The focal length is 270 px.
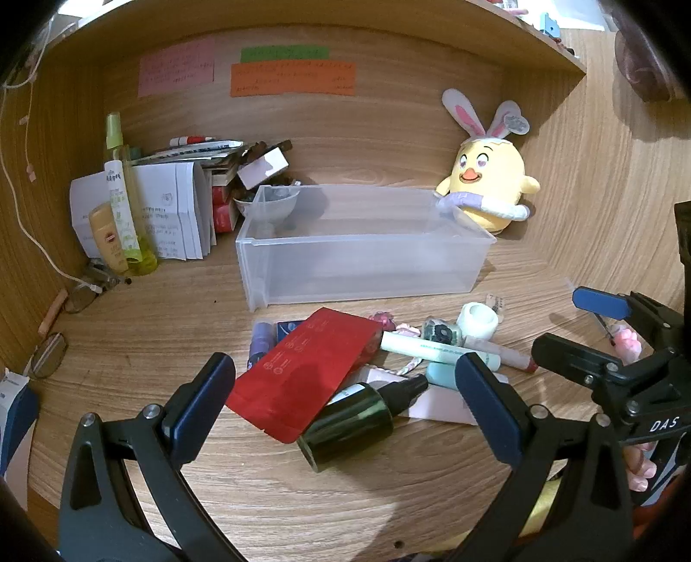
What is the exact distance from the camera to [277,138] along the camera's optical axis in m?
0.393

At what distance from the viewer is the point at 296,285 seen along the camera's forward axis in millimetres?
246

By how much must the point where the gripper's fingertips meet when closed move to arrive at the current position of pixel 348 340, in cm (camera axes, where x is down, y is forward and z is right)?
(0.8, 5.3, 0.3)

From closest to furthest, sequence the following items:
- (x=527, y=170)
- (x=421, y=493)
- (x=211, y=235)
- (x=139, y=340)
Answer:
(x=421, y=493)
(x=139, y=340)
(x=211, y=235)
(x=527, y=170)

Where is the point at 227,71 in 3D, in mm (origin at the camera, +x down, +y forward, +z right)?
(-337, 301, -191)

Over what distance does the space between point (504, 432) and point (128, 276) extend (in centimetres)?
41.0

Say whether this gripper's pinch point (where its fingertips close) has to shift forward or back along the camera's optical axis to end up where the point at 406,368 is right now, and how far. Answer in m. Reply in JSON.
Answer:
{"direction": "forward", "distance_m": 0.067}

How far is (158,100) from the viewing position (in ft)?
0.947

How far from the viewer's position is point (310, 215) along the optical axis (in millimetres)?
364

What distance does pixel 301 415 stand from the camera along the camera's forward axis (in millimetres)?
125

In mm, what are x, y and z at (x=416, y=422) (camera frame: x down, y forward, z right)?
(102, 166, 51)

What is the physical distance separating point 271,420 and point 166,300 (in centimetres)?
21.7

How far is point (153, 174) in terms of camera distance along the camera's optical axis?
24.1 cm

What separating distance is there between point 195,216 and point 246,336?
0.167m

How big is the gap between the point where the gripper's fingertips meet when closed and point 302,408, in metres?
0.041

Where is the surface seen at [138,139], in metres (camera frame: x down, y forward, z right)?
(-0.248, 0.314, -0.367)

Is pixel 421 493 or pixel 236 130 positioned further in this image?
pixel 236 130

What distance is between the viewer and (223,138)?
0.368 metres

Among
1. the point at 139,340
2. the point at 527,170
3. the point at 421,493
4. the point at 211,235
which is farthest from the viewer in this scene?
the point at 527,170

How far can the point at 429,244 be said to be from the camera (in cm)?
24.0

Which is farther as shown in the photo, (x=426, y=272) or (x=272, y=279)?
(x=426, y=272)

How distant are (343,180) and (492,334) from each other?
364 mm

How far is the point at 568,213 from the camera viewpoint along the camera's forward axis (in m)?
0.316

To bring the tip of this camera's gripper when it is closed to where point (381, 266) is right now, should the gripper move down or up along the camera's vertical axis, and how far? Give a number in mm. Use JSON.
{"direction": "up", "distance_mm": 47}

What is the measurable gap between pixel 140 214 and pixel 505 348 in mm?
439

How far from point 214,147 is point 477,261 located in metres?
0.357

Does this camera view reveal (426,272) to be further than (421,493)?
Yes
